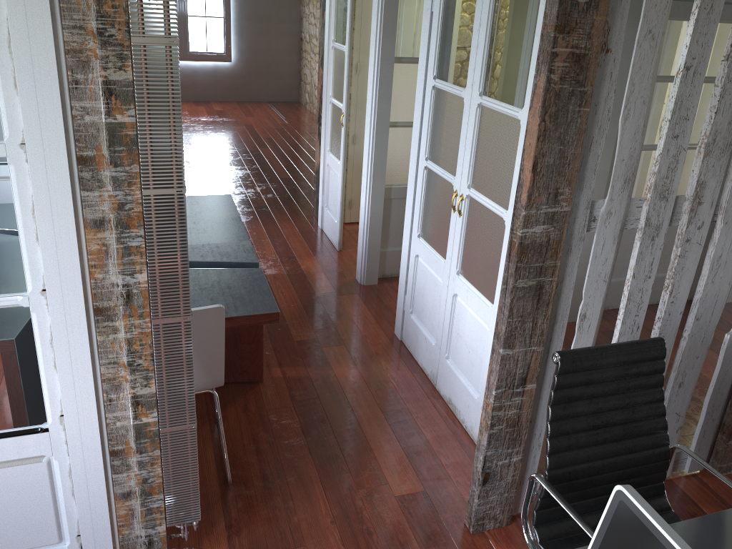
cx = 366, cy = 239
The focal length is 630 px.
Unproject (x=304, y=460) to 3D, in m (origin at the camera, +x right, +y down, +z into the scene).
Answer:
(-0.28, 1.02, 2.91)

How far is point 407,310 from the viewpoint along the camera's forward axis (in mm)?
3829

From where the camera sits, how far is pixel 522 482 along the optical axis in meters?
2.61

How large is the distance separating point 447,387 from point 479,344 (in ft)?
1.51

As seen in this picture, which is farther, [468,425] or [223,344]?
[468,425]

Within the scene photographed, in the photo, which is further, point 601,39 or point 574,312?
point 574,312

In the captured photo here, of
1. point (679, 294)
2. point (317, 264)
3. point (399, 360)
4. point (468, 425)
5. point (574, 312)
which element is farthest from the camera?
point (317, 264)

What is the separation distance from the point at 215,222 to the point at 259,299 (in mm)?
1049

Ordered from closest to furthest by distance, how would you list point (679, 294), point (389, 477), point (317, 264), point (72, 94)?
1. point (72, 94)
2. point (679, 294)
3. point (389, 477)
4. point (317, 264)

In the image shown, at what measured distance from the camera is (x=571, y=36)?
187cm

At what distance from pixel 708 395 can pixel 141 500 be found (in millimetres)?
2382

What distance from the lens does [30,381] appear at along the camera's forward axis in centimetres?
187

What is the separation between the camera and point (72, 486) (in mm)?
2033

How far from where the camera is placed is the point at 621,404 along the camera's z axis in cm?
207

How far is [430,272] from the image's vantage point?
138 inches

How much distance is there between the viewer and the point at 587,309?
237 cm

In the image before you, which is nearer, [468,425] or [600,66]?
[600,66]

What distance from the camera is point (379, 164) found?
4324 mm

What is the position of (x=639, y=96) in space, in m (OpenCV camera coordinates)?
(0.90, -0.47, 2.08)

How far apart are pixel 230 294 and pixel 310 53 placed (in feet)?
27.2

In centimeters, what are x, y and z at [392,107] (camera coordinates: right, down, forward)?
(18, -90, 432)

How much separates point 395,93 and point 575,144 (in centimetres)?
242

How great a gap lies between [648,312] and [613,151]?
1.28 metres
